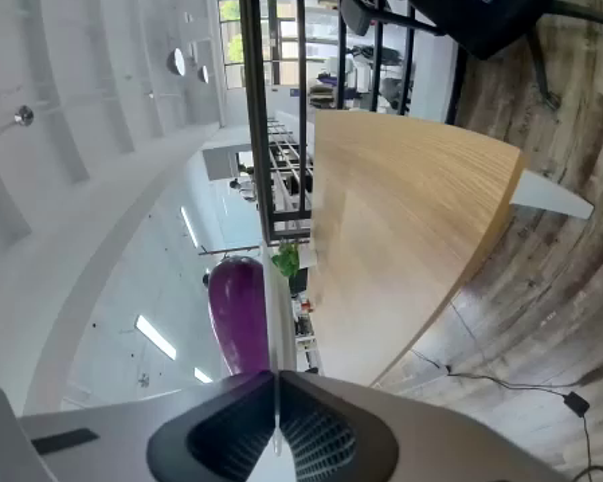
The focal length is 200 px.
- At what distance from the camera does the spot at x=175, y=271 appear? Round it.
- The spot at x=175, y=271 sits about 15 ft away.
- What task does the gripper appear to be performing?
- The gripper appears to be approaching a glossy purple object, possibly to grasp it.
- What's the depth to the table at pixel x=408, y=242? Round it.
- That's 1 ft.
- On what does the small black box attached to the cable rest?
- On the wood-patterned floor
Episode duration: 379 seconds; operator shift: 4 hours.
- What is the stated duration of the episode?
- 379 seconds
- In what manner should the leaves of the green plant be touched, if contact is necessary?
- Gently
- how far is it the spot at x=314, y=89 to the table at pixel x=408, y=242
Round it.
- Somewhere around 26 ft.
